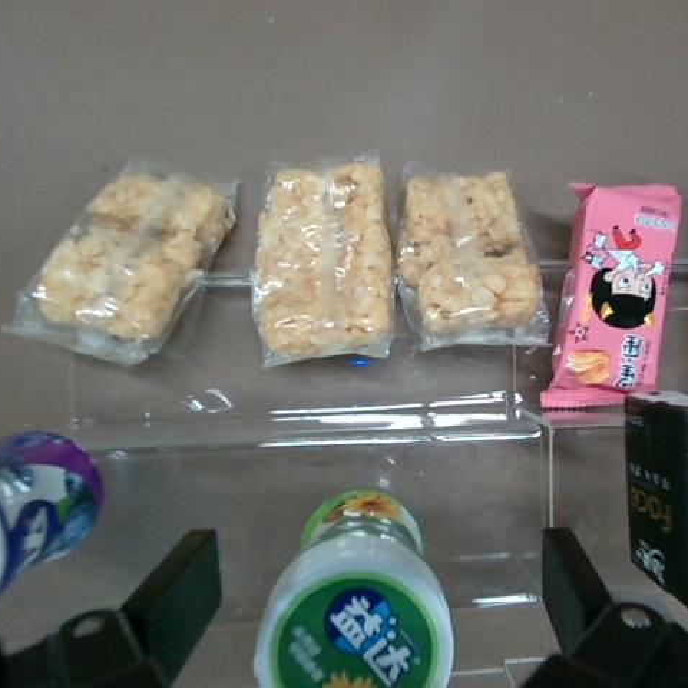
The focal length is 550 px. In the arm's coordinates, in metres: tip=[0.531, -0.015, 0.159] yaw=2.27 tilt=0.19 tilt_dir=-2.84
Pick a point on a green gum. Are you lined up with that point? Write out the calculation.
Green gum: at (356, 612)
Going straight down, the gripper lands at: (384, 451)
Error right in the image ≈ -0.009 m
Error up in the image ≈ -0.019 m
Image right, in the arm's axes = (cos(yaw), sin(yaw)) = (cos(2.27), sin(2.27)) = (-0.644, 0.765)
Image up, in the arm's axes = (-sin(yaw), cos(yaw)) = (-0.765, -0.644)
Move = error right · image right + error up · image up = -0.009 · (-0.644, 0.765) + (-0.019) · (-0.765, -0.644) = (0.020, 0.005) m
New position = tip + move = (0.531, -0.015) + (0.020, 0.005) = (0.551, -0.010) m
Distance to move = √(0.020² + 0.005²) = 0.021 m
Lined up (within 0.02 m)? 0.021 ≥ 0.02, so no
